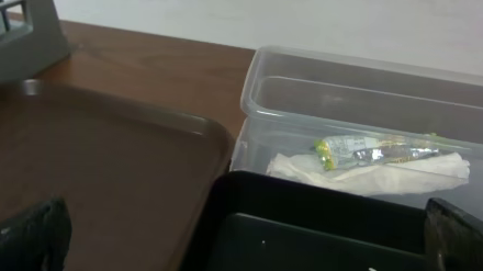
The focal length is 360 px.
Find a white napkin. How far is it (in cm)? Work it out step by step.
Position in the image: (437, 172)
Endpoints: (269, 174), (469, 173)
Span in the image = sqrt((469 - 269)^2 + (174 - 173)^2) = 200 px
Real span ≈ 19.4 cm
Depth = focal length * real span / span in the image = 360 * 19.4 / 200 = 34.9 cm
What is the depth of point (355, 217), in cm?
29.0
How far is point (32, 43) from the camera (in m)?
0.47
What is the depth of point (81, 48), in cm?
56.9
